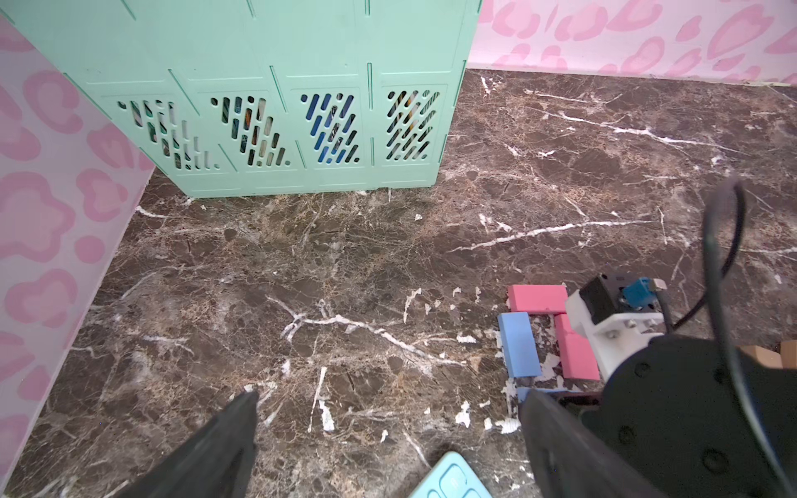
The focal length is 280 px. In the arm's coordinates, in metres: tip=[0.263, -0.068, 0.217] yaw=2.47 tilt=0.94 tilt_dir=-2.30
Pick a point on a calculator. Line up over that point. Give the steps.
Calculator: pixel (452, 481)
Going straight down, the gripper lands at: (374, 402)
Gap right in the picture ~ 0.069 m
Gap up in the picture ~ -0.058 m
Picture right, in the arm's axes = (cos(yaw), sin(yaw)) = (cos(2.47), sin(2.47)) = (-0.783, 0.622)
Picture up, in the arm's axes = (-sin(yaw), cos(yaw)) = (-0.622, -0.783)
Move = gap right * picture right + gap up * picture up = 0.069 * (-0.783, 0.622) + (-0.058) * (-0.622, -0.783) = (-0.018, 0.088) m
Goal = tip + move = (0.263, -0.068) + (-0.018, 0.088) = (0.245, 0.020) m
Distance to move = sqrt((-0.018)**2 + 0.088**2) = 0.090 m
Lined up before the move (within 0.02 m)? 0.090 >= 0.02, so no
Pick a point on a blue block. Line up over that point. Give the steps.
Blue block: pixel (521, 358)
Going straight down, the gripper lands at: (374, 402)
Gap right in the picture ~ 0.147 m
Gap up in the picture ~ 0.037 m
Picture right, in the arm's axes = (cos(yaw), sin(yaw)) = (cos(2.47), sin(2.47)) = (-0.783, 0.622)
Picture up, in the arm's axes = (-sin(yaw), cos(yaw)) = (-0.622, -0.783)
Move = gap right * picture right + gap up * picture up = 0.147 * (-0.783, 0.622) + 0.037 * (-0.622, -0.783) = (-0.138, 0.062) m
Goal = tip + move = (0.263, -0.068) + (-0.138, 0.062) = (0.125, -0.006) m
Distance to move = sqrt((-0.138)**2 + 0.062**2) = 0.151 m
Lined up before the move (within 0.02 m)? 0.151 >= 0.02, so no
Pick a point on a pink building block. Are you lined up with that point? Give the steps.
Pink building block: pixel (579, 365)
Going straight down, the gripper lands at: (374, 402)
Gap right in the picture ~ 0.206 m
Gap up in the picture ~ 0.031 m
Picture right, in the arm's axes = (cos(yaw), sin(yaw)) = (cos(2.47), sin(2.47)) = (-0.783, 0.622)
Picture up, in the arm's axes = (-sin(yaw), cos(yaw)) = (-0.622, -0.783)
Move = gap right * picture right + gap up * picture up = 0.206 * (-0.783, 0.622) + 0.031 * (-0.622, -0.783) = (-0.181, 0.104) m
Goal = tip + move = (0.263, -0.068) + (-0.181, 0.104) = (0.082, 0.036) m
Distance to move = sqrt((-0.181)**2 + 0.104**2) = 0.209 m
Lined up (within 0.02 m)? 0.209 >= 0.02, so no
